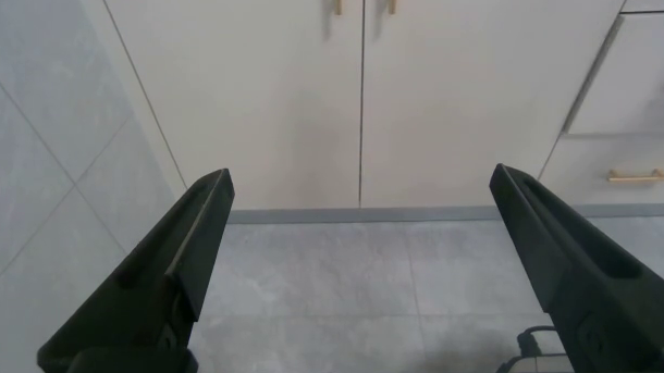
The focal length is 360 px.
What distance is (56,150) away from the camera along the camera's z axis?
0.51 meters

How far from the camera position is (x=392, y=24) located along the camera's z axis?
0.57 meters

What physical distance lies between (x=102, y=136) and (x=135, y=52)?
0.510ft

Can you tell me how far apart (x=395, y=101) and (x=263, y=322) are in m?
0.57

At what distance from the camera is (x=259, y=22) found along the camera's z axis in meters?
0.57

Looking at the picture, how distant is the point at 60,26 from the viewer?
51.7cm

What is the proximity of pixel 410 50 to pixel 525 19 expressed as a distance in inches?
7.28

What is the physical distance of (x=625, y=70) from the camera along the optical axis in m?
0.62

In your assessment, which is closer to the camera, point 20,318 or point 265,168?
point 20,318

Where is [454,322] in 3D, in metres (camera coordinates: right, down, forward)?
(0.280, 0.310, 0.787)

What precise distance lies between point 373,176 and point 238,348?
0.49 meters

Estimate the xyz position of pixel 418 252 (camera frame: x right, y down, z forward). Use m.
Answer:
(0.230, 0.174, 0.921)

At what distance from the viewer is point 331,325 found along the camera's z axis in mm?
797

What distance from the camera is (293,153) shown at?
0.77 m

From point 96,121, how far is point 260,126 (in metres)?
0.28

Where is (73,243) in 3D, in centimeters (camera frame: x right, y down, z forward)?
(-39.1, 8.6, 53.3)

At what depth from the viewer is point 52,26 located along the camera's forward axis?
0.50 metres

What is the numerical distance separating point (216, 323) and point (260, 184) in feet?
1.12

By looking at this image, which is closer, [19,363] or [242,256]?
[19,363]

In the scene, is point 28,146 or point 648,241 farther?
point 648,241

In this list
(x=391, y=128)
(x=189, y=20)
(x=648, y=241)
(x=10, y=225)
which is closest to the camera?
(x=10, y=225)

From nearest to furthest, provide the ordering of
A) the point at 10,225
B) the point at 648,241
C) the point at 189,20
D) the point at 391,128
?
1. the point at 10,225
2. the point at 189,20
3. the point at 391,128
4. the point at 648,241

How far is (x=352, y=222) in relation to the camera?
99.9 cm
